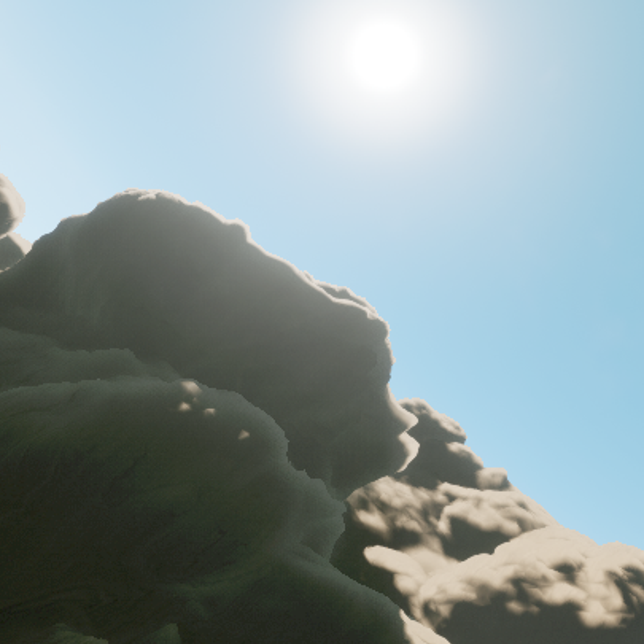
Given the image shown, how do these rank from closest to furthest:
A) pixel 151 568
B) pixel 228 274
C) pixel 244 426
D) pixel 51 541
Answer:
pixel 51 541, pixel 151 568, pixel 244 426, pixel 228 274

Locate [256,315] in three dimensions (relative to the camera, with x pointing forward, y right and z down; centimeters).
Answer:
(5378, -655, -78)

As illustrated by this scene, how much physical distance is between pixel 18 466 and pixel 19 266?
1506 inches

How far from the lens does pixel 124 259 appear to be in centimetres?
5463

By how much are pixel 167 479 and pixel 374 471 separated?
42.3 meters

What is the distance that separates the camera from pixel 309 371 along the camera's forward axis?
5587 centimetres

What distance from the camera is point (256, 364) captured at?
2041 inches

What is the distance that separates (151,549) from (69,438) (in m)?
7.89

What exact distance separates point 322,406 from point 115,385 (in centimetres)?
2837

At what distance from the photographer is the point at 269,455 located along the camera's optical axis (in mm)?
36353

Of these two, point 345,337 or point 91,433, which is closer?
point 91,433

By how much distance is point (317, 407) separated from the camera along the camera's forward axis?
5823cm

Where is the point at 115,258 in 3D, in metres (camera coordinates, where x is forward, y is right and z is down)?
(55.15, -21.23, -6.77)

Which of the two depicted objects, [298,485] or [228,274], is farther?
[228,274]

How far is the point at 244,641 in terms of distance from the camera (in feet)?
105

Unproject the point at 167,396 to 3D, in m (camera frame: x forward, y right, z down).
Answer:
(34.09, -9.66, 4.66)

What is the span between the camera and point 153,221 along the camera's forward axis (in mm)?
55483

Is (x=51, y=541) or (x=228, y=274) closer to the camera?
(x=51, y=541)

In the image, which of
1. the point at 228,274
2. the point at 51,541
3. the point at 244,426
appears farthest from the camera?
the point at 228,274

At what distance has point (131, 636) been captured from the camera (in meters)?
29.4

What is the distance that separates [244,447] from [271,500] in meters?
3.85

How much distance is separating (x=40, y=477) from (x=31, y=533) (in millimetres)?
2688

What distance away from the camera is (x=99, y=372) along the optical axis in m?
41.9
